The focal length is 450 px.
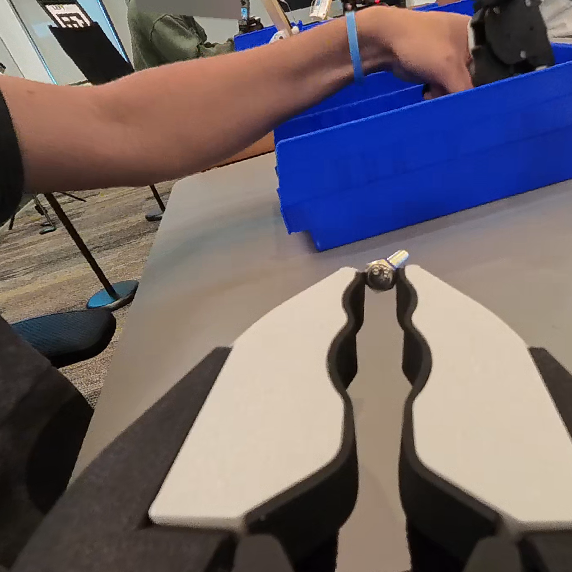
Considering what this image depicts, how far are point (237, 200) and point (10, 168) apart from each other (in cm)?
24.3

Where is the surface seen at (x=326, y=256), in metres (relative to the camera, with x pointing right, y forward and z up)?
(0.039, 0.398, 0.025)

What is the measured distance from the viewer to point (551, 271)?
0.276 m

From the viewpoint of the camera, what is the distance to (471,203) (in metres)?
0.388

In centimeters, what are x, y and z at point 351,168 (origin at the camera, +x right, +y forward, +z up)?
(5.6, 36.1, 9.3)

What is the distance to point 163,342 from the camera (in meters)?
0.362

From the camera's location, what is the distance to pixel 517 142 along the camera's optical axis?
356 mm

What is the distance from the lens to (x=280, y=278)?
391mm

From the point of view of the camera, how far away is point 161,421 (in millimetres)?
83

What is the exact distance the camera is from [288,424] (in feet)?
0.255

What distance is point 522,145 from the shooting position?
1.173 feet

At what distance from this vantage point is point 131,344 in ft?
1.230

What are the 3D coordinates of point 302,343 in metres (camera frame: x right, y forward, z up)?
(0.004, 0.097, -0.012)
